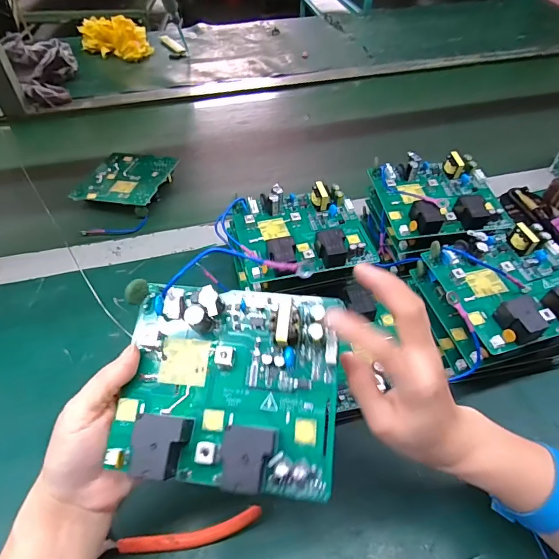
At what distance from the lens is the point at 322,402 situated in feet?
0.773

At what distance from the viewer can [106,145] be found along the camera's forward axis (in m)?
0.701

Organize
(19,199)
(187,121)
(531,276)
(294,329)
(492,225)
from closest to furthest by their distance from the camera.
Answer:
1. (294,329)
2. (531,276)
3. (492,225)
4. (19,199)
5. (187,121)

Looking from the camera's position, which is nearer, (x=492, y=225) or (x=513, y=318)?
(x=513, y=318)

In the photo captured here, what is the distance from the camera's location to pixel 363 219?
52.4cm

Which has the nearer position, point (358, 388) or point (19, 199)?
point (358, 388)

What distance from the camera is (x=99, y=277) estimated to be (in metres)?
0.472

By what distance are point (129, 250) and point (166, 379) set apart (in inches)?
12.02

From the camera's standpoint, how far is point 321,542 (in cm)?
29.8

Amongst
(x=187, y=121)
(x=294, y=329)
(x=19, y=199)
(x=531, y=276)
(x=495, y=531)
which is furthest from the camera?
(x=187, y=121)

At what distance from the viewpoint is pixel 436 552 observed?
29.5 centimetres

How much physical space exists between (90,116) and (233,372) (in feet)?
2.314

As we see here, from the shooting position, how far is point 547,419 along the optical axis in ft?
1.178

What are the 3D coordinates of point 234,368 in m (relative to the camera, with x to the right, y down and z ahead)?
(-0.027, 0.055, 0.246)

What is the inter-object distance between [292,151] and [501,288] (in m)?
0.453

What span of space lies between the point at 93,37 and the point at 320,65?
1.741 ft

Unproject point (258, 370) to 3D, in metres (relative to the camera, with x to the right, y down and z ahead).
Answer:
(-0.013, 0.056, 0.244)

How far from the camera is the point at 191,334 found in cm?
25.7

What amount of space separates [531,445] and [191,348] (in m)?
0.235

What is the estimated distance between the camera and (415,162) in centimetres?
45.2

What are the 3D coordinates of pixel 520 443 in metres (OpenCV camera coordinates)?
(0.161, 0.110, 0.268)

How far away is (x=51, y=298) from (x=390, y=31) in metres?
1.015

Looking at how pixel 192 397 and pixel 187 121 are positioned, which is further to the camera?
pixel 187 121
